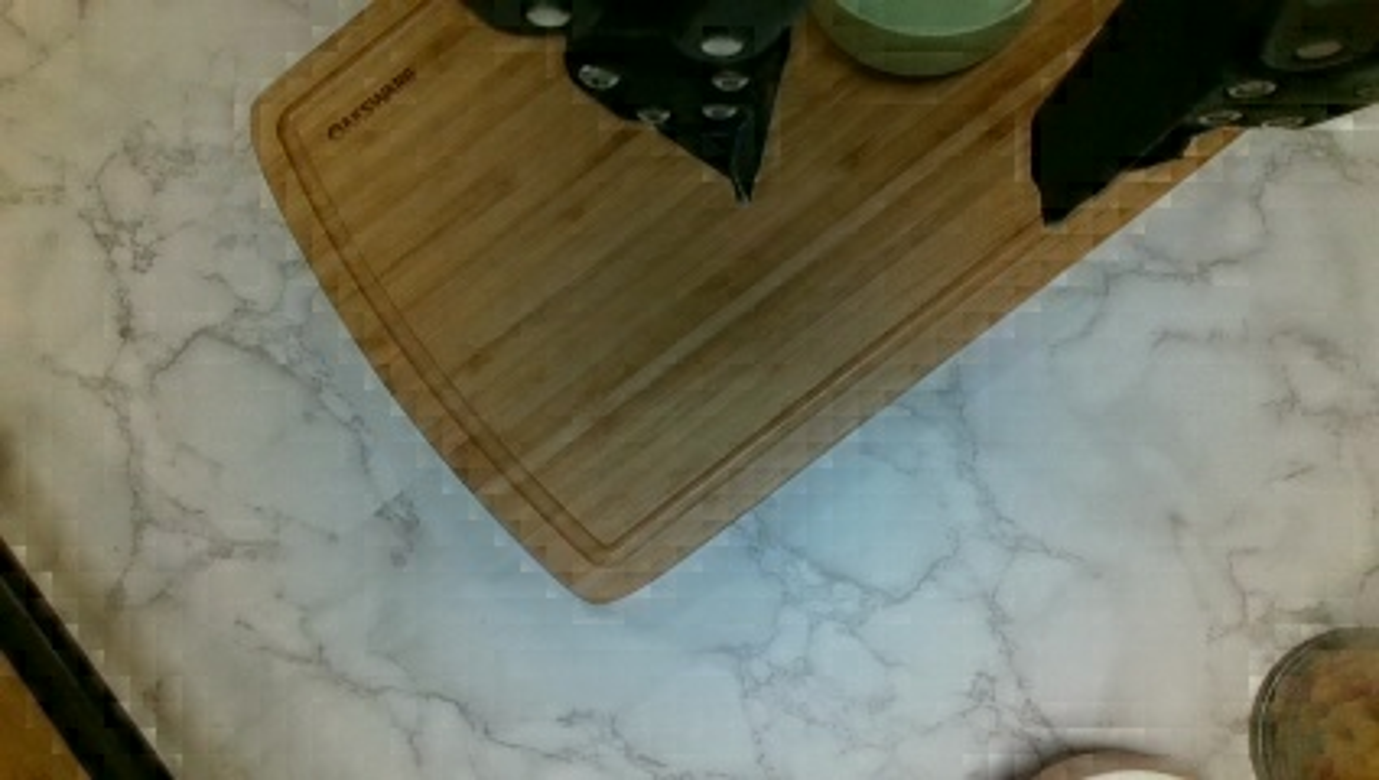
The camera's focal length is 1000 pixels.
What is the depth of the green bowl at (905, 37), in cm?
41.7
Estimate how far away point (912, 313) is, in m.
0.44
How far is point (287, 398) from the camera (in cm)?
47.3
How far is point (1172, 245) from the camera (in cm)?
44.5
